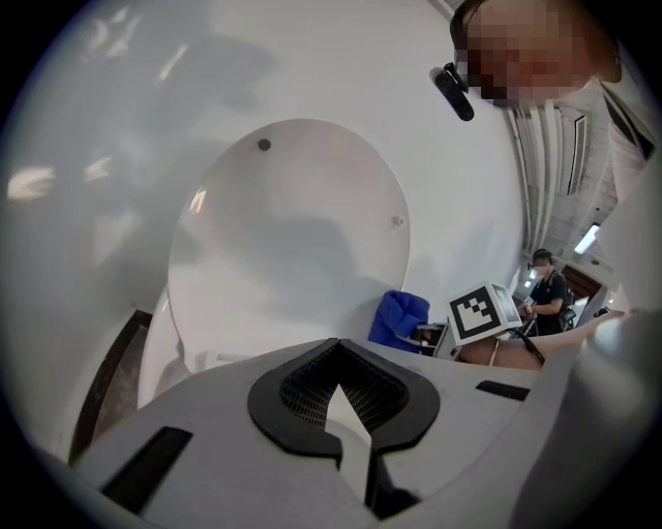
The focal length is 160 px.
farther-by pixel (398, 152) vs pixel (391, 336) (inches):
11.2
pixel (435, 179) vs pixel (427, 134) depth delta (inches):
4.6
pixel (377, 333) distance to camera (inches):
10.7
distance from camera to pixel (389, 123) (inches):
18.8
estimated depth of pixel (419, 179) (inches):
24.8
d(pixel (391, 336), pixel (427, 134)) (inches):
34.2
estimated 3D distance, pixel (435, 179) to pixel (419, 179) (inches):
5.3
